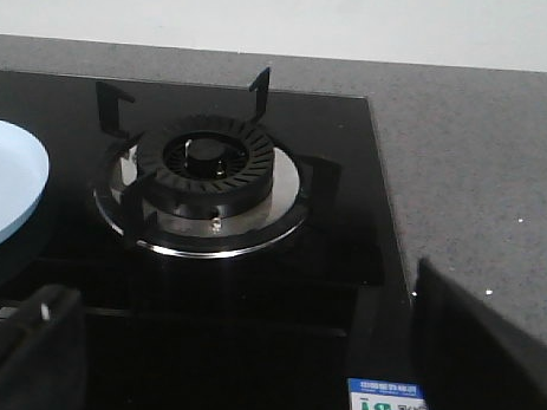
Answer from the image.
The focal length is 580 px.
the spot at pixel (255,346) range from camera = 14.0 inches.
the spot at pixel (405,397) distance to camera = 13.4 inches.
dist the spot at pixel (114,340) to the spot at pixel (255,346) = 3.3 inches.
closer to viewer the spot at pixel (236,58) vs the spot at pixel (464,319) = The spot at pixel (464,319).
dist the spot at pixel (305,394) to the spot at pixel (56,75) = 17.4 inches.
the spot at pixel (56,75) distance to camera = 23.9 inches.
depth to the spot at pixel (305,394) = 13.2 inches.
